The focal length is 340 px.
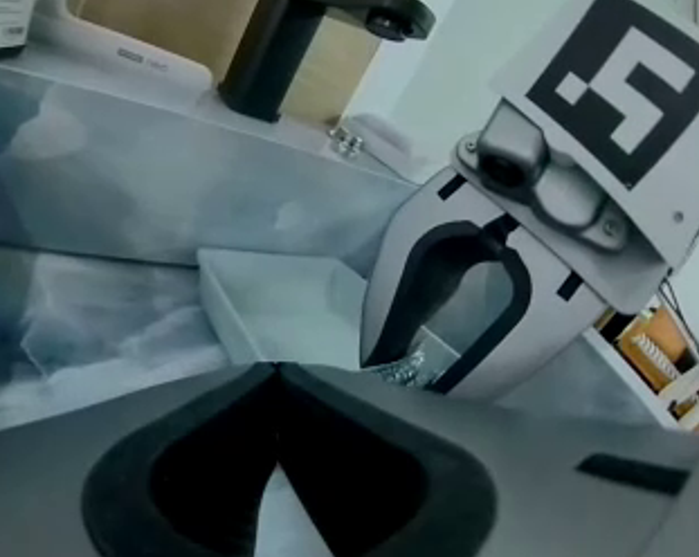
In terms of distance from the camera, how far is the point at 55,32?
0.12 m

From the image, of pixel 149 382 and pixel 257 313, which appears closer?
pixel 149 382

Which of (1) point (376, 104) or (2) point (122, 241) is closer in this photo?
(2) point (122, 241)

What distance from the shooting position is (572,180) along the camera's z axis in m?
0.12

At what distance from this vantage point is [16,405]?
12.1cm

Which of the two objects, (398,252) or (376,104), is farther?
(376,104)

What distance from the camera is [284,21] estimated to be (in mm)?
196

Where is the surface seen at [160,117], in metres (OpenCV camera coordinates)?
(-0.112, -0.095, 0.166)

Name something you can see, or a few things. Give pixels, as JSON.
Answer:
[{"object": "black tap", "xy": [320, 12]}]

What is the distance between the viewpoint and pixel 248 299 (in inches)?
10.80

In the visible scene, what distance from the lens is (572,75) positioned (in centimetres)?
10.1

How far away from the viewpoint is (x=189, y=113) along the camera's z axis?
0.18m

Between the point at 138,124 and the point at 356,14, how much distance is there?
0.14 metres

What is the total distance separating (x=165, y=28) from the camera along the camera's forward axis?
21.8 centimetres

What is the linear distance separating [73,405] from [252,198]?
0.19 meters

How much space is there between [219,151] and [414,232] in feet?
0.46

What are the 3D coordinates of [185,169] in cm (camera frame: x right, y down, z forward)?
(-11.0, -7.2, 20.1)

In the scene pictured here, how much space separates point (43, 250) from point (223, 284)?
5.63 inches
